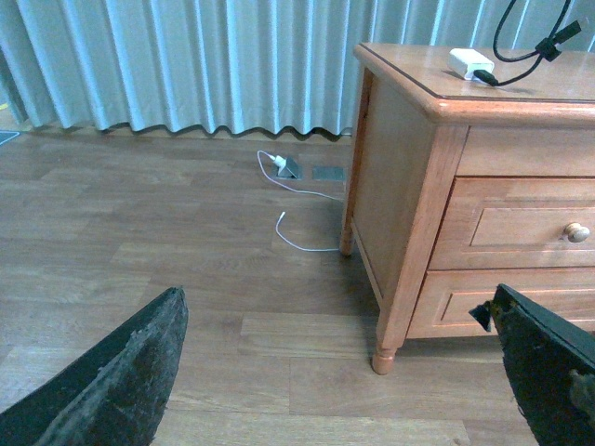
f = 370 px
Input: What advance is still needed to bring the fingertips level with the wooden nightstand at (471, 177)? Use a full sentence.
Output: The approach-axis offset between the TCP and the wooden nightstand at (471, 177) is 13.4 in.
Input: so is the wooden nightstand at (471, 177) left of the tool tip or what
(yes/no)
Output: No.
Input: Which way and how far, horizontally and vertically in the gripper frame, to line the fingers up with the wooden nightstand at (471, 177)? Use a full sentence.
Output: To center the wooden nightstand at (471, 177) on the tool axis, the gripper moves 8.0 in right and 4.0 in down.
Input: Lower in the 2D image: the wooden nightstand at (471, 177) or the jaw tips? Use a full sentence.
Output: In the 2D image, the jaw tips appear lower than the wooden nightstand at (471, 177).
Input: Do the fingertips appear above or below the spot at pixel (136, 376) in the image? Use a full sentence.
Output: The fingertips appear above the spot at pixel (136, 376) in the image.
